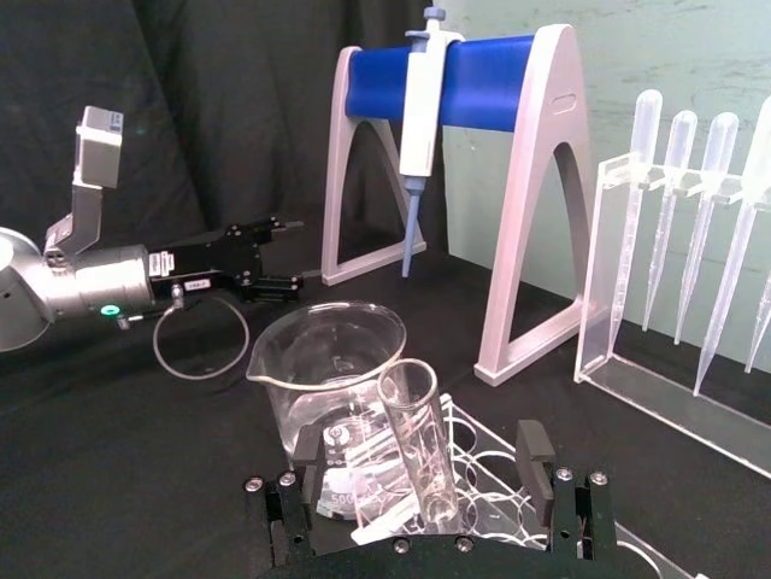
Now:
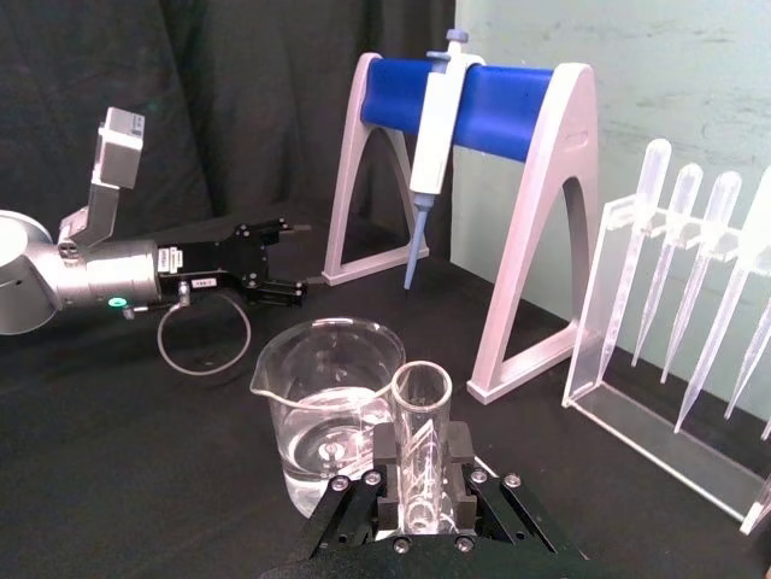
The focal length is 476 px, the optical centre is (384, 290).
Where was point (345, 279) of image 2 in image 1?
[342, 278]
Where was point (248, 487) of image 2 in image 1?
hidden
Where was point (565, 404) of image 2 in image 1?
[578, 380]
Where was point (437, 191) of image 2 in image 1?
[428, 173]
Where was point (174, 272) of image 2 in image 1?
[165, 275]
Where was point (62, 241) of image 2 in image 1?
[48, 250]
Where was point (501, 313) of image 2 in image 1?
[503, 288]
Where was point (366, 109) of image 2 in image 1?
[351, 102]
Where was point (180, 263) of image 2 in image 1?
[171, 266]
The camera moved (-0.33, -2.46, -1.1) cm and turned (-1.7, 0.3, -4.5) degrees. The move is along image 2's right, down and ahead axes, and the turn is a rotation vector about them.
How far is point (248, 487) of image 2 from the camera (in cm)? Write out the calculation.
Match in image 1: hidden, so can't triangulate
Depth by eye ≈ 36.5 cm
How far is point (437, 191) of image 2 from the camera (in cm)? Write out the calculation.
Match in image 1: (428, 173)
Lens distortion: small
With the camera's turn undone = (428, 173) rotated by (1.7, -0.3, 4.5) degrees = (435, 162)
Parallax in y = 162 - 191 = -29 px
Pixels from centre = 162 - 290 = -128 px
Depth = (focal length * move down - pixels from centre * move ahead) / parallax = (476 * (-2.46) - (-128) * (-1.1)) / (-29) = (-1170.96 - 140.8) / (-29) = -1311.76 / (-29) = 45.2 cm
